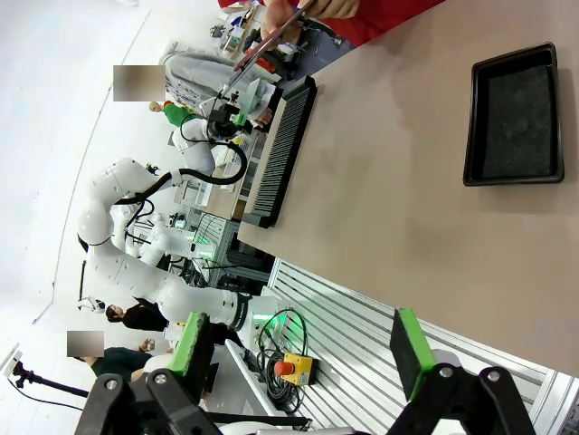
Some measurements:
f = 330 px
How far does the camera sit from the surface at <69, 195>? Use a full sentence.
The depth of the surface at <69, 195> is 433.0 cm.

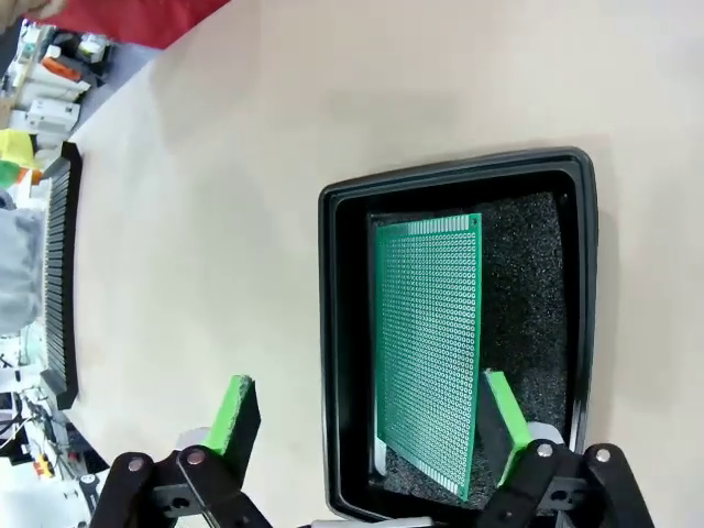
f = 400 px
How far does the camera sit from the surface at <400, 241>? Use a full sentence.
The depth of the surface at <400, 241> is 20.4 cm.

